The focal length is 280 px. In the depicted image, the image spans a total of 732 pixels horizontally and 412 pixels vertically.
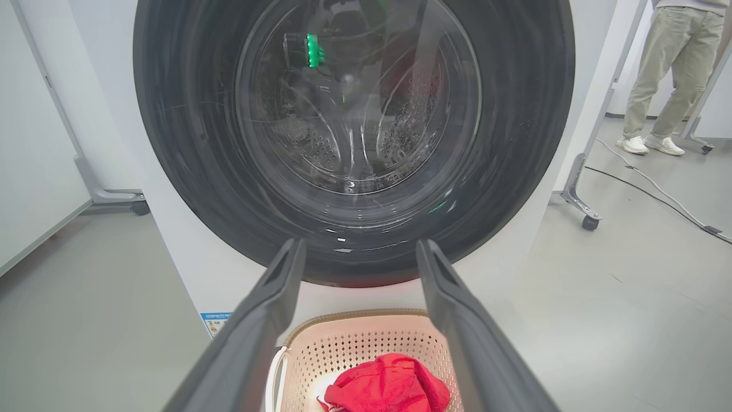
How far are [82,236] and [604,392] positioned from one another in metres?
1.438

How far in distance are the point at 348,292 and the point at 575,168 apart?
3.335 feet

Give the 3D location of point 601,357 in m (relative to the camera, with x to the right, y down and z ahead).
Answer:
(0.479, 0.318, 0.549)

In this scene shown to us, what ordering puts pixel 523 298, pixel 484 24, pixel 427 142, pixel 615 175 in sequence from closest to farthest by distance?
pixel 484 24, pixel 427 142, pixel 523 298, pixel 615 175

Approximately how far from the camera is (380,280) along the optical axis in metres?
0.410

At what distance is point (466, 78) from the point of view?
33.0 cm

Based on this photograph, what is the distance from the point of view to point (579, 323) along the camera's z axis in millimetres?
626

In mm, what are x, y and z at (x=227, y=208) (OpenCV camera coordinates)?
(-174, 9, 348)

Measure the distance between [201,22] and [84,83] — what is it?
903 millimetres

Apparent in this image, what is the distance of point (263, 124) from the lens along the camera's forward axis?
1.144 ft

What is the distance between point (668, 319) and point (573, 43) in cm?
77.2

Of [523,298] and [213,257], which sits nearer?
[213,257]

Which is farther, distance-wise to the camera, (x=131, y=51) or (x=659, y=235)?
(x=659, y=235)

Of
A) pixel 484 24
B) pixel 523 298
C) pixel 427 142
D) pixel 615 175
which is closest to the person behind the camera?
pixel 484 24

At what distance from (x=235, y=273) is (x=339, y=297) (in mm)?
169

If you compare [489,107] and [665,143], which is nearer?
[489,107]

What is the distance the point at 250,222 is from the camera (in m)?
0.361

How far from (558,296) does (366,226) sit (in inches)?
23.63

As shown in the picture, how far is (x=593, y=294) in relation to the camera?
704 millimetres

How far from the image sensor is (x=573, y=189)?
105.3 centimetres

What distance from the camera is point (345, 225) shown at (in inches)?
16.06

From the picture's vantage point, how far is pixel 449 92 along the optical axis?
346 millimetres

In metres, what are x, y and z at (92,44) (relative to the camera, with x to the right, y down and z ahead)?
(-0.291, -0.167, 0.276)
